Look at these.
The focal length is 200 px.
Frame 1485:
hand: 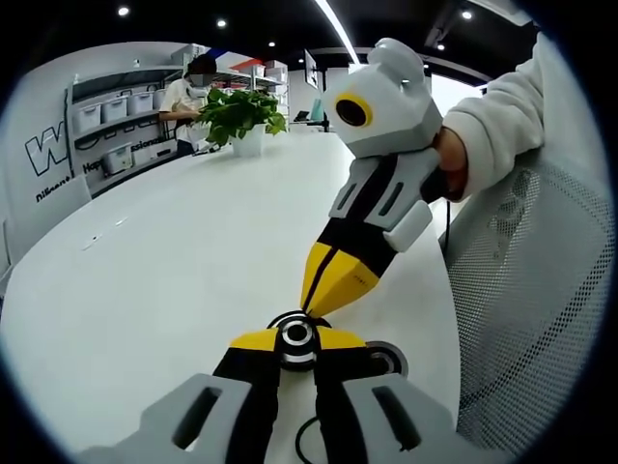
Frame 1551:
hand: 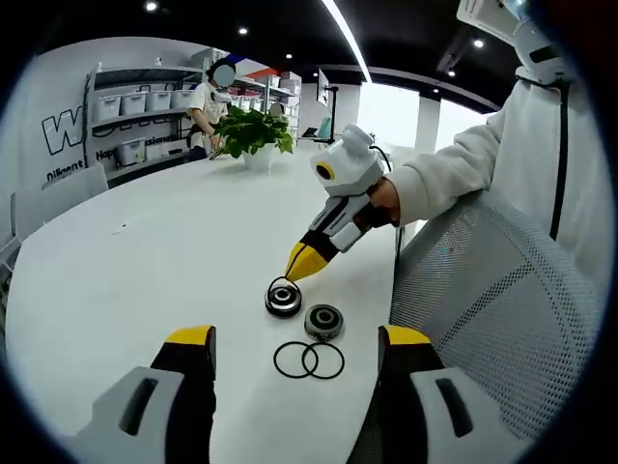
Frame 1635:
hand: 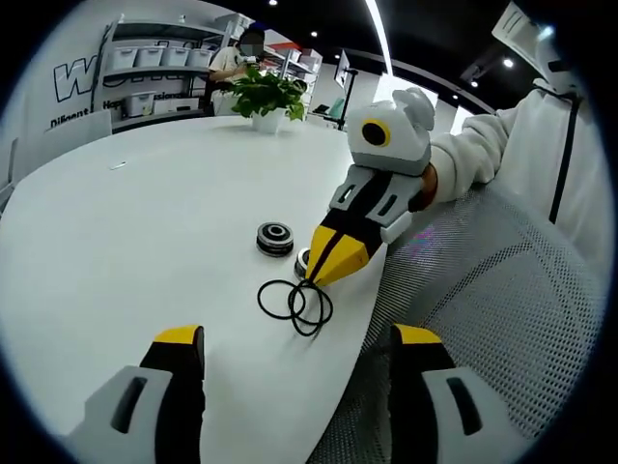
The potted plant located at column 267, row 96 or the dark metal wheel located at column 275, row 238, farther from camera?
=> The potted plant.
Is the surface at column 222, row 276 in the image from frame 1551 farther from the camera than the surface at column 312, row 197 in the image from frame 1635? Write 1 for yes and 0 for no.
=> 0
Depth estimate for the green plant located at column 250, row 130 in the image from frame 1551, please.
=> 75.7 centimetres.
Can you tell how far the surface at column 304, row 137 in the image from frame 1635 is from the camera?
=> 89.0 centimetres.
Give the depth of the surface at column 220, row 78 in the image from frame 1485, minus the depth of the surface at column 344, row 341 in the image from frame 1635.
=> 220.2 centimetres.
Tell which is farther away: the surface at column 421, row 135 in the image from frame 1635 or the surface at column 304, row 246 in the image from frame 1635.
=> The surface at column 304, row 246 in the image from frame 1635.
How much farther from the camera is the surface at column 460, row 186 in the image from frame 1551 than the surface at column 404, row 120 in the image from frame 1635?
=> 9.3 centimetres.
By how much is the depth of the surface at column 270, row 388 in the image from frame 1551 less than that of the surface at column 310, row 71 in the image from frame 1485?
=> 137.1 centimetres.
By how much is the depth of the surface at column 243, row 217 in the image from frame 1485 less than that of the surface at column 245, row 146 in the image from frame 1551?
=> 49.7 centimetres.
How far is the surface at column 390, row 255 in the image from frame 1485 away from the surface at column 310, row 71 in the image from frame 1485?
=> 214.9 centimetres.
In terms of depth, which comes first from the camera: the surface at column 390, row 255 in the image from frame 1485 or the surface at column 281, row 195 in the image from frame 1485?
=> The surface at column 390, row 255 in the image from frame 1485.
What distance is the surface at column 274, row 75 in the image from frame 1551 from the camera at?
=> 301.6 centimetres.
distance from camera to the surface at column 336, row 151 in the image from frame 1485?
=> 77.5 centimetres.
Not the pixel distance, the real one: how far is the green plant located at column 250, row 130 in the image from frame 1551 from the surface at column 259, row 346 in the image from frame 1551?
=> 81.6 centimetres.
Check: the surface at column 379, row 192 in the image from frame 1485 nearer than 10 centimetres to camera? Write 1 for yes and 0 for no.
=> 0
